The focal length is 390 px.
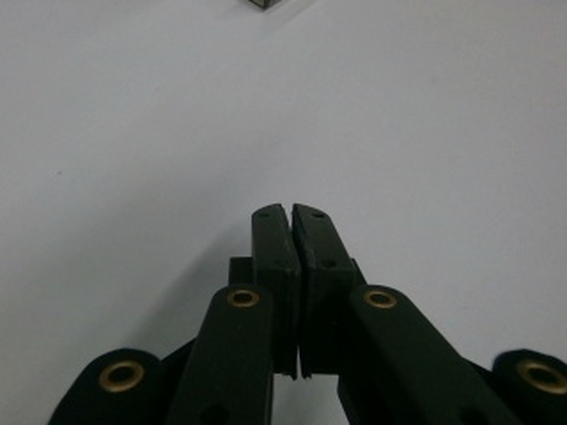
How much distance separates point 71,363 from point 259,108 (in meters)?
0.114

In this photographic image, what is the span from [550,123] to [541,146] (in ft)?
0.058

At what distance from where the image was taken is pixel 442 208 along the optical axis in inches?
5.94

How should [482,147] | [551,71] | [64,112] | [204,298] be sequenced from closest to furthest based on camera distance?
[204,298] < [64,112] < [482,147] < [551,71]

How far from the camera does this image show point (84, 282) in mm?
113

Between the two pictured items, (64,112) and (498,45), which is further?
(498,45)

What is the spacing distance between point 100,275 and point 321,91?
118mm

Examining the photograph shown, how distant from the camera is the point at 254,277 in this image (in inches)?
3.10

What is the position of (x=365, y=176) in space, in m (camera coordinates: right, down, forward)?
(0.032, -0.014, 0.152)

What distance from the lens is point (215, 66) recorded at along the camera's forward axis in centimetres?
16.8

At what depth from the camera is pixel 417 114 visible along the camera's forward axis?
175 millimetres

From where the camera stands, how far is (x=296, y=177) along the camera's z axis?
146mm

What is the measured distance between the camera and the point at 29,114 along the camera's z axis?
5.47 inches

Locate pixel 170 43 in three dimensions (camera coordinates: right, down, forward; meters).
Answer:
(-0.051, -0.077, 0.171)

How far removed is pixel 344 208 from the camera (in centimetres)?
14.3

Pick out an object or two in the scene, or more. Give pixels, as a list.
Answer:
- box (263, 6)

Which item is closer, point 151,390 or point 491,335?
point 151,390

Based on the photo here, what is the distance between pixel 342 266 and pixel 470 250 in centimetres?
8.5
